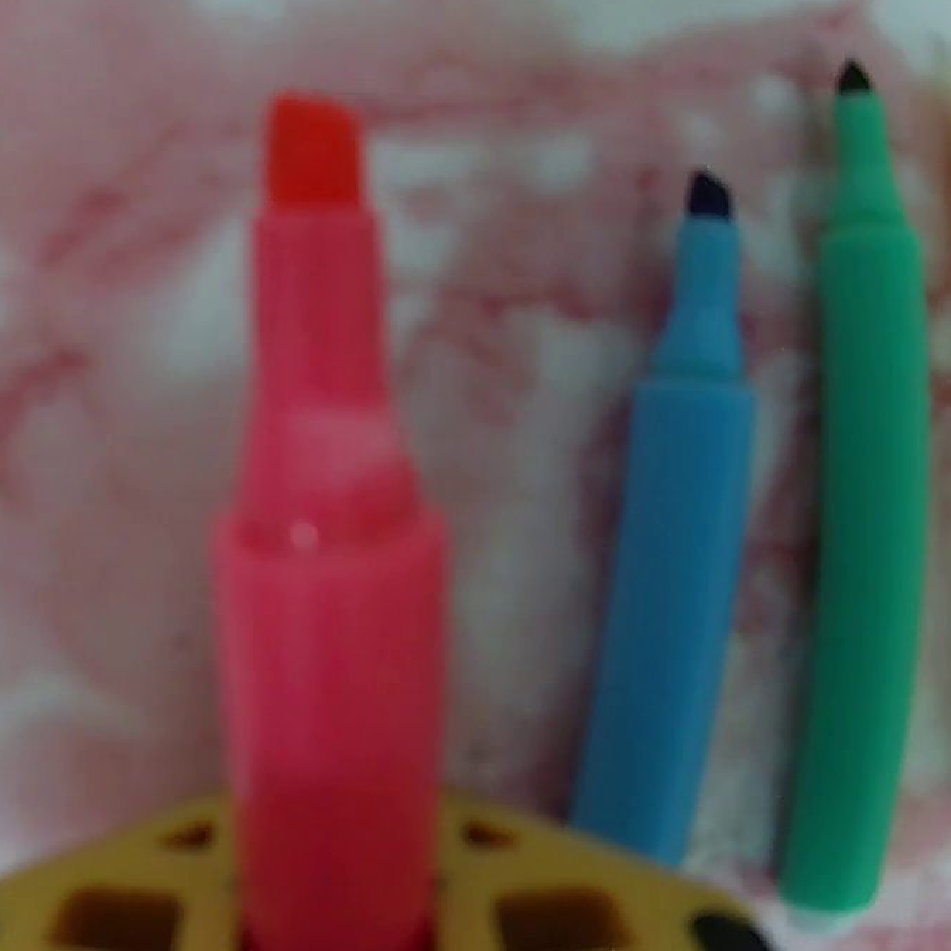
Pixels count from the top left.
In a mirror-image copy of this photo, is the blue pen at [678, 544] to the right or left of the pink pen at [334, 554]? left
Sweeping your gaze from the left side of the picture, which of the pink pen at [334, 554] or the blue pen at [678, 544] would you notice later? the blue pen
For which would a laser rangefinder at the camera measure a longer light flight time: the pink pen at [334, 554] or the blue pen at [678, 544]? the blue pen
